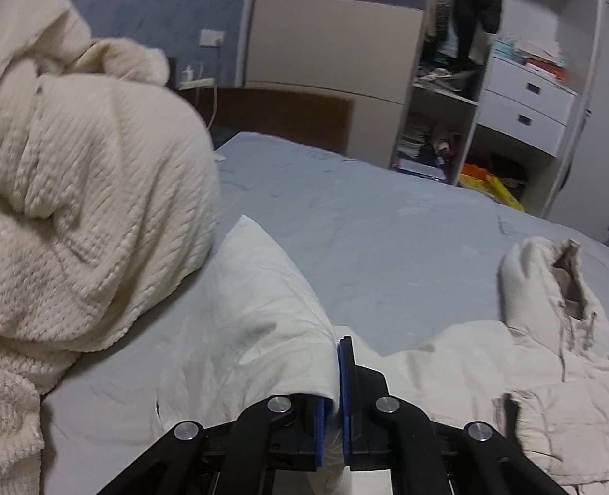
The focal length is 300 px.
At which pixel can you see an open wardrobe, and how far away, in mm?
(479, 101), 1174 mm

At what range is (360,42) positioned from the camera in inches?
46.81

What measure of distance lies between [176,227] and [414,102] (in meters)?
1.676

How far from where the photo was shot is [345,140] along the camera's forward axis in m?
1.036

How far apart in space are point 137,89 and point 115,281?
10.87 inches

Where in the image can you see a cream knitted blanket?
(68, 174)

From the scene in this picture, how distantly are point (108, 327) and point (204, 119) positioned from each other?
1.036 m

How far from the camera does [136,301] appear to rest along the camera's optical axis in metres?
0.351

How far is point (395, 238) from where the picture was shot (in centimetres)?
61.3

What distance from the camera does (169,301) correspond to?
1.422ft

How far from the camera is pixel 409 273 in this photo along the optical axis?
1.711 ft

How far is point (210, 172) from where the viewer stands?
439 millimetres

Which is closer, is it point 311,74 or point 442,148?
point 311,74

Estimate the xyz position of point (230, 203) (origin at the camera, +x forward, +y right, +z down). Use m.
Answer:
(0.699, -0.179, -0.108)

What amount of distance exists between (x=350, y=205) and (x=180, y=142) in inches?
17.69

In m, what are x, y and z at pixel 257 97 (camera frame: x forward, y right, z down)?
(1.032, -0.190, -0.575)

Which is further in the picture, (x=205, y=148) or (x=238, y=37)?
(x=238, y=37)

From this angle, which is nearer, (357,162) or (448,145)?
(357,162)

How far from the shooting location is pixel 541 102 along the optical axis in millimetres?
1009
